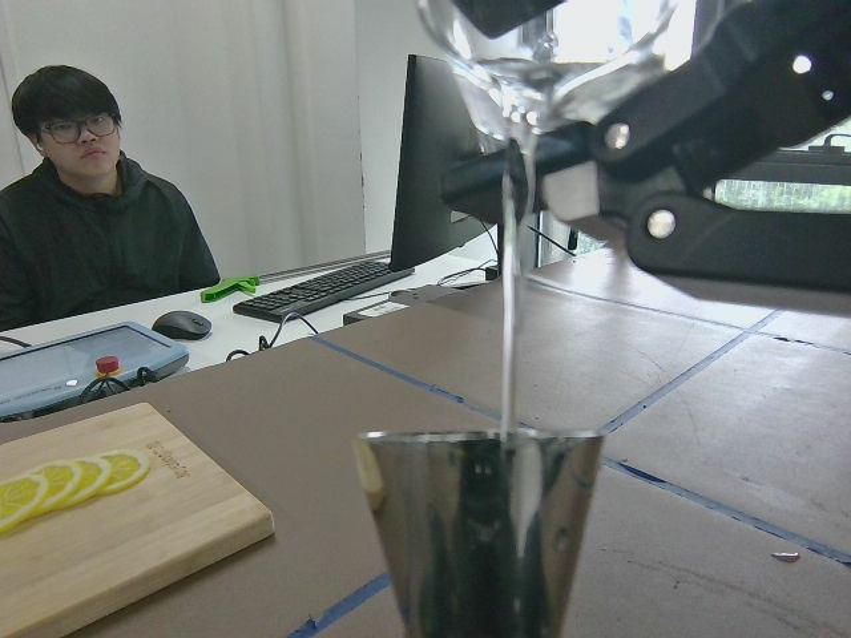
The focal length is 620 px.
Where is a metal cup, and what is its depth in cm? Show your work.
Position in the image: (480, 512)
Edge pixels: (379, 534), (581, 534)
Size in pixels = 581 - 379 = 202 px
Actual size ≈ 3.4 cm
Distance = focal length × actual size / size in pixels = 620 × 3.4 / 202 = 10.4 cm
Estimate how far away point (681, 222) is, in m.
0.11
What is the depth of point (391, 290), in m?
1.38
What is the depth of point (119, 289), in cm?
149.9
